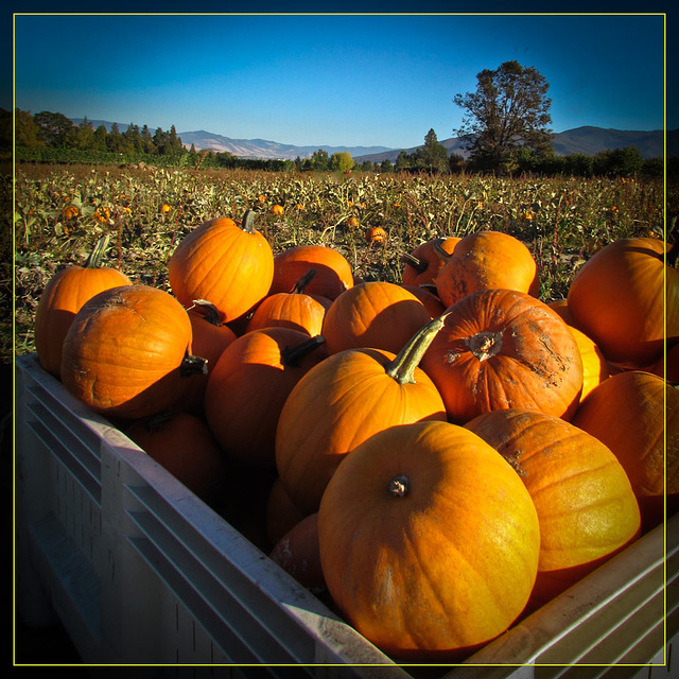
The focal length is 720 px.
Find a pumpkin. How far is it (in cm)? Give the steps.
Pixel: (429, 540)
Edges: (403, 425), (452, 659)
Size in the image = √((452 − 403)² + (659 − 425)²) = 239 px
Physical size ≈ 29.6 cm
Distance from the camera = focal length × physical size / size in the image = 720 × 29.6 / 239 = 89.2 cm
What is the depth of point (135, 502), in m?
1.070
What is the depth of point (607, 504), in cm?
102.1
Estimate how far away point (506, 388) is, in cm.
125.5
